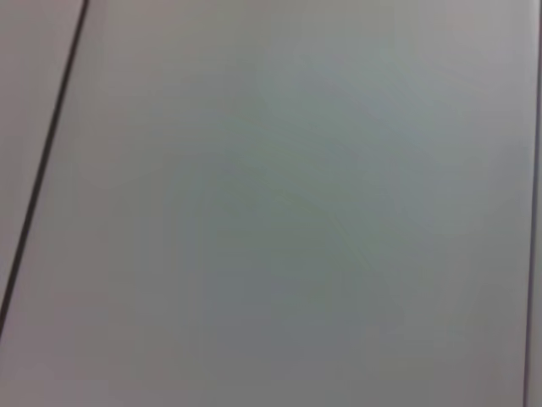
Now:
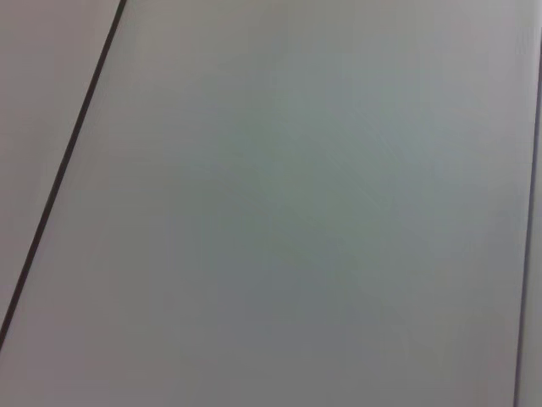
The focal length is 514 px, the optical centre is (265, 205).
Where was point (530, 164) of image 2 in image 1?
[533, 116]
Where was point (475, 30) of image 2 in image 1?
out of view
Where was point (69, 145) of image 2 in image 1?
[54, 121]
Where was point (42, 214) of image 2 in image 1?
[32, 194]
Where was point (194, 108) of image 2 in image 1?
[183, 76]
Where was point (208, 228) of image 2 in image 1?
[206, 201]
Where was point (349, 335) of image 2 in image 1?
[355, 301]
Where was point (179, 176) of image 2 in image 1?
[172, 148]
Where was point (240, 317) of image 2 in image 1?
[245, 290]
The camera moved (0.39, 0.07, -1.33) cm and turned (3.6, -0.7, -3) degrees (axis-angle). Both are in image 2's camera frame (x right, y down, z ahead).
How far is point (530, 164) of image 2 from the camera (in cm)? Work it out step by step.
In image 1: (533, 116)
Lens distortion: small
With the camera's turn undone = (533, 116) rotated by (-3.6, 0.7, 3) degrees = (542, 163)
Parallax in x = 542 − 530 = 12 px
Pixels from centre = 542 − 265 = 277 px
Depth = (focal length × move right − pixels from centre × move ahead) ÷ parallax = (514 × 0.39 − 277 × (-1.33)) ÷ 12 = (200.46 − (-368.41)) ÷ 12 = 568.87 ÷ 12 = 47.4 cm
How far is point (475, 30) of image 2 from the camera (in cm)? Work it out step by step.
In image 1: out of view, so can't triangulate
Depth by eye ≈ 48.1 cm
